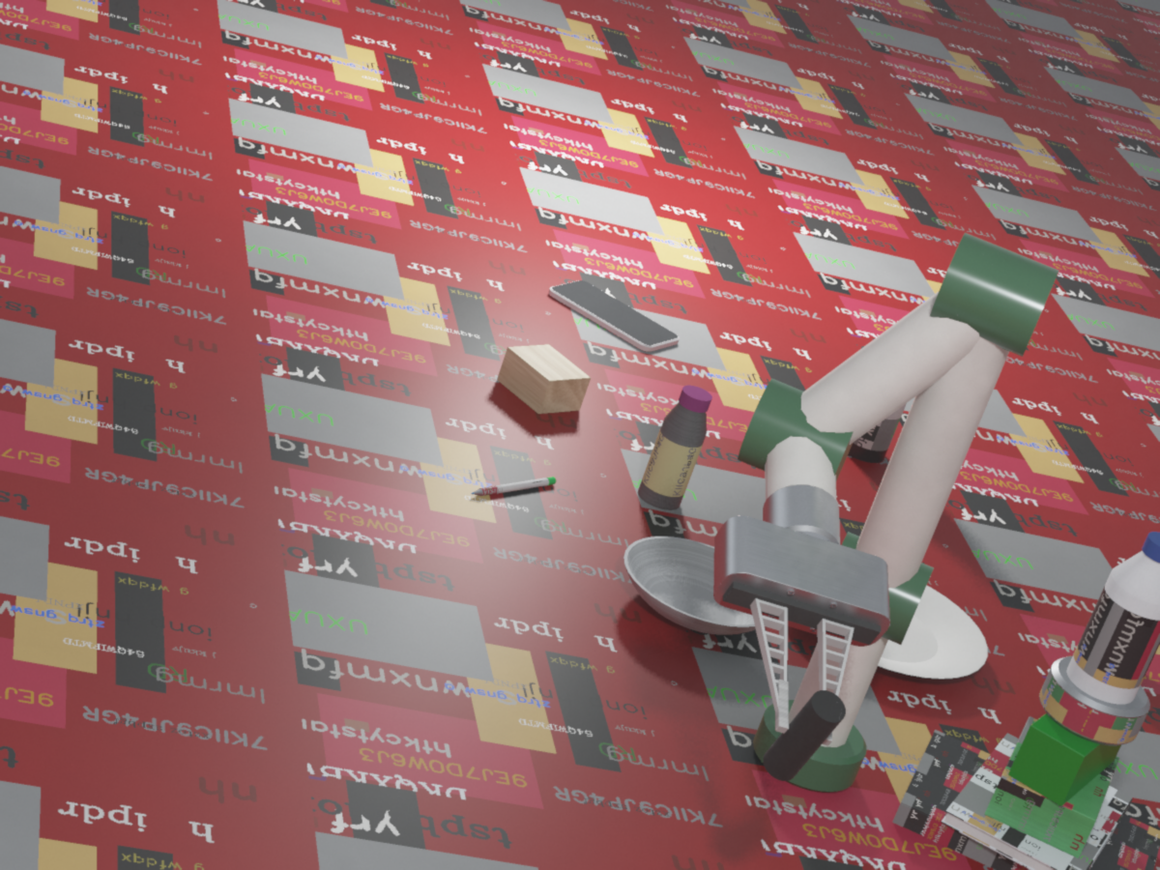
the block near <543, 379> len (metres) = 0.1
shallower of the can near <1090, 710> and the phone = can
